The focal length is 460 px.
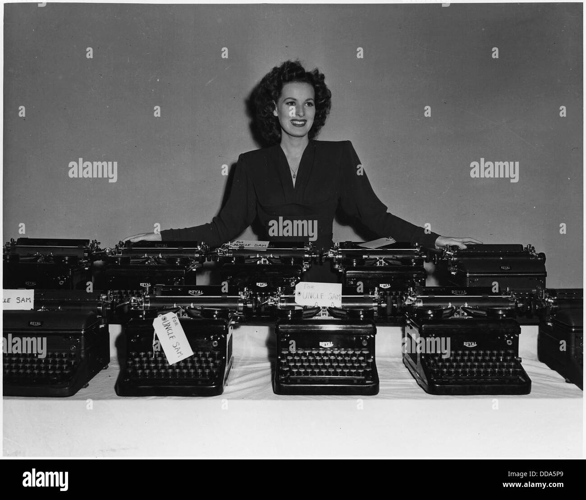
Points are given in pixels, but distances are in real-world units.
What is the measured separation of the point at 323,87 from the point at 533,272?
223cm

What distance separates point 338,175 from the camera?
371 cm

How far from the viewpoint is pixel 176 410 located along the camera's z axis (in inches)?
67.6

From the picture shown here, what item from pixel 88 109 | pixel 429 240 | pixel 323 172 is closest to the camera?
pixel 429 240

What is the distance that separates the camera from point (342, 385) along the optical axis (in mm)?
1771

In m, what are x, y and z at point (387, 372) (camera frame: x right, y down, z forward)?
(0.42, 0.54, 2.02)

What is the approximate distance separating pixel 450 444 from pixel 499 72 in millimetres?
3754

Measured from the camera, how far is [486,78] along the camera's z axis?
4297 mm

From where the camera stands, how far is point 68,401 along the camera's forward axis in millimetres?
1744

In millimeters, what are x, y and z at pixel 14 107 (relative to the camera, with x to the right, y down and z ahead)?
(-2643, -1355, 4352)

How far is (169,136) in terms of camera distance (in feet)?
14.3

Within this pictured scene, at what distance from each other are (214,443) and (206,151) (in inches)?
124

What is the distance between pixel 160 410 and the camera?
1720mm

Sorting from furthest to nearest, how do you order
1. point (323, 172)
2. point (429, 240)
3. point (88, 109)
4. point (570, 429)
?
point (88, 109) > point (323, 172) > point (429, 240) > point (570, 429)

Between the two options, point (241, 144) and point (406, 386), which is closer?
point (406, 386)

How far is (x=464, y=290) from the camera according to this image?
2006 mm

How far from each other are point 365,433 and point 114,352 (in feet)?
4.08

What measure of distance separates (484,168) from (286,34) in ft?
7.41

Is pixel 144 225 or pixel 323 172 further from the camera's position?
pixel 144 225

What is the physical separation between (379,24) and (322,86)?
100 cm

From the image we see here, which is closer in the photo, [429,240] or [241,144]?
[429,240]

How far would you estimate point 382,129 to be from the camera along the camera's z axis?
4.36m

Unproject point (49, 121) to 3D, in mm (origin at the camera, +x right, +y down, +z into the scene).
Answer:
(-2307, -1217, 4348)
